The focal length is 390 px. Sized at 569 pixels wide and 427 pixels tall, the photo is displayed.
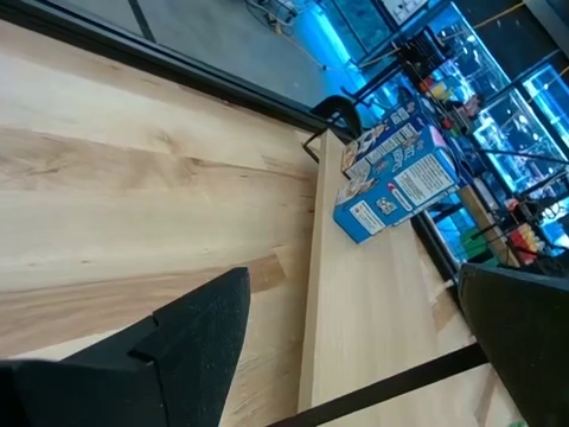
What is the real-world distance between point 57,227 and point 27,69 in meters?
0.12

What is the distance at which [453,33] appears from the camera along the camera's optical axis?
3681 mm

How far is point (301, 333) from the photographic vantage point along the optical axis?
34.4cm

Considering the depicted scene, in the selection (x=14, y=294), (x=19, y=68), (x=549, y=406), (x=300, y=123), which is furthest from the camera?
(x=300, y=123)

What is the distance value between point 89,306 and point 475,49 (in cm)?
423.8

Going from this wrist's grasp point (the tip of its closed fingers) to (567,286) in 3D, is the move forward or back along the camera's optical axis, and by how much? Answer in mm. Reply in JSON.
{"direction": "back", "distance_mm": 37}

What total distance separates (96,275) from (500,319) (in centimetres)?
22.7

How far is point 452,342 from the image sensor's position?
1.910 ft

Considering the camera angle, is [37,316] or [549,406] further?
[37,316]

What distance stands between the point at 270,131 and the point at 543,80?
13.040 ft

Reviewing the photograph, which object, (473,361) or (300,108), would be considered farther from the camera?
(300,108)

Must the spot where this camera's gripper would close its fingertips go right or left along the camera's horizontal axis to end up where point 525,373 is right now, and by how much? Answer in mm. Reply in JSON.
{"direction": "right", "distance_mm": 29}

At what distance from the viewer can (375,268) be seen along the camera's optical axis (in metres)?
0.41

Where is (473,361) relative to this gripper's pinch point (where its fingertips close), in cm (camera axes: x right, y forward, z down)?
(6.7, 5.9, 4.7)

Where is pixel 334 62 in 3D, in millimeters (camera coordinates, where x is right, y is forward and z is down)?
(579, 4321, -1711)

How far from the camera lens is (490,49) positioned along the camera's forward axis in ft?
11.88

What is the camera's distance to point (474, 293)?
0.09 metres

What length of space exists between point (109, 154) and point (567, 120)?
417.4cm

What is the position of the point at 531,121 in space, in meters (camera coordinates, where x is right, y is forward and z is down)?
(2.299, 3.362, -0.857)

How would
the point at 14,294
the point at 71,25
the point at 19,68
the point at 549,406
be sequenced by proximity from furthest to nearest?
the point at 71,25 > the point at 19,68 > the point at 14,294 > the point at 549,406

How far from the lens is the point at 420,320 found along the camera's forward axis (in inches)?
16.45

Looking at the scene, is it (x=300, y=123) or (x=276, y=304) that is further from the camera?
(x=300, y=123)

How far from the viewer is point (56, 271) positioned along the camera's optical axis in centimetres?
22.5

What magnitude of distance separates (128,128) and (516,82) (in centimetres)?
414.7

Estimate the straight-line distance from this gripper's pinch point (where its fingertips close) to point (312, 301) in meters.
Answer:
0.20

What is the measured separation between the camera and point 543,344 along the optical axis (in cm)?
6.7

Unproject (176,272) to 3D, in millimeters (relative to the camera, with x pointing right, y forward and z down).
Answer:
(-77, 284, 42)
